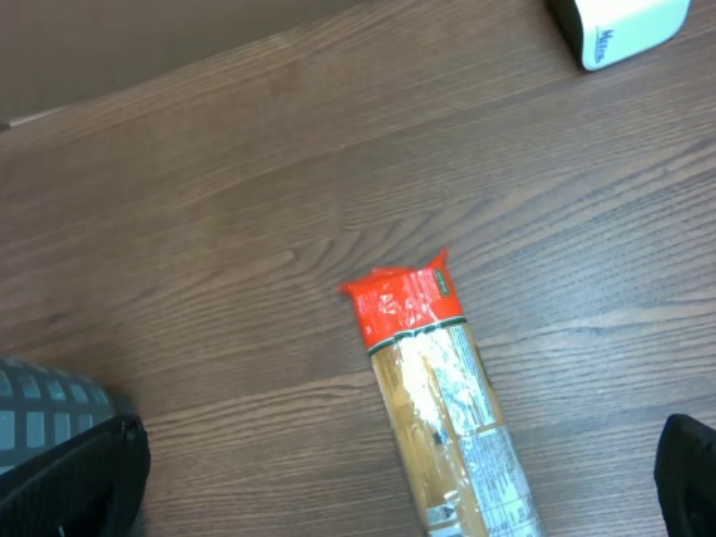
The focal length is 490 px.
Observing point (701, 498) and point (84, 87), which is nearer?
point (701, 498)

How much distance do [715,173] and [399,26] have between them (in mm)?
326

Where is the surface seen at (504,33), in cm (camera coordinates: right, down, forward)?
(14.2, -22.7, 45.6)

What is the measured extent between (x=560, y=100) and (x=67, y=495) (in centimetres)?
45.1

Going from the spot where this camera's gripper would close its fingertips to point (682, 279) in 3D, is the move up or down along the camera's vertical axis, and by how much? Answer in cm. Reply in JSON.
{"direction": "up", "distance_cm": 2.6}

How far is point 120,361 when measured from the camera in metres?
0.481

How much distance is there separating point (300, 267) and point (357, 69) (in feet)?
0.700

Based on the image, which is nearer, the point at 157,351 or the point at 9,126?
the point at 157,351

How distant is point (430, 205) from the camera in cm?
42.9

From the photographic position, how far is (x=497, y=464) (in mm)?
325

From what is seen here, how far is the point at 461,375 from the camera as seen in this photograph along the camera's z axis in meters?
0.349

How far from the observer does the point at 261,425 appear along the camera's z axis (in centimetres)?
42.0

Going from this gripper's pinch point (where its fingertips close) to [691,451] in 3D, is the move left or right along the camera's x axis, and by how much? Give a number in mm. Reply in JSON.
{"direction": "right", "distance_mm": 48}

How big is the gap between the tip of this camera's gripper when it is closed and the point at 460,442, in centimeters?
26.0

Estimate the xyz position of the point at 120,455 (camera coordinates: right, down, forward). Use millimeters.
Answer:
(-43, 34, 91)

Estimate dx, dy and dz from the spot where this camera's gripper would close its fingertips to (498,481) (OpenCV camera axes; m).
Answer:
(0.089, 0.110, 0.226)

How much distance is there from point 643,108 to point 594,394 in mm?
247

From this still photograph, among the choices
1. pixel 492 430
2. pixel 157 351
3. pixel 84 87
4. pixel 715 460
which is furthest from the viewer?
pixel 84 87

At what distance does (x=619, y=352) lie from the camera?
0.350m

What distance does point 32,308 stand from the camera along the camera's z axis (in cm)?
53.2

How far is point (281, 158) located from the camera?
49.1 cm

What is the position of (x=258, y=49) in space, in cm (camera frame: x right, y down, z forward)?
(-10.8, -24.1, 54.1)

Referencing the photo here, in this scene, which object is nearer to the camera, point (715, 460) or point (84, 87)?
point (715, 460)

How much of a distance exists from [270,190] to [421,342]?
225mm

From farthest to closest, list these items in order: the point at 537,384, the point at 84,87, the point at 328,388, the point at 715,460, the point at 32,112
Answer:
the point at 32,112
the point at 84,87
the point at 328,388
the point at 537,384
the point at 715,460

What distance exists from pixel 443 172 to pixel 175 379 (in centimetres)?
31.0

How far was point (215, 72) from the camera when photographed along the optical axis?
55.0 cm
